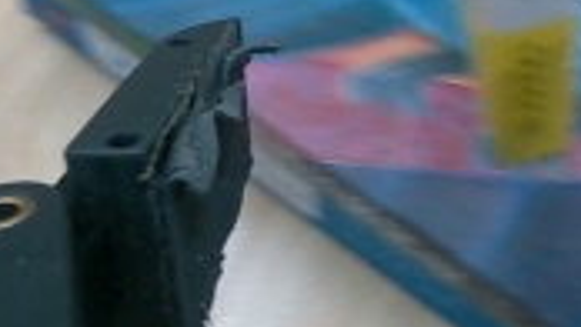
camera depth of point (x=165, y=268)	3.1 inches
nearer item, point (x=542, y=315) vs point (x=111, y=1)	point (x=542, y=315)
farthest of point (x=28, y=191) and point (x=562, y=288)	point (x=562, y=288)
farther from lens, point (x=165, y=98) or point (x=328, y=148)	point (x=328, y=148)
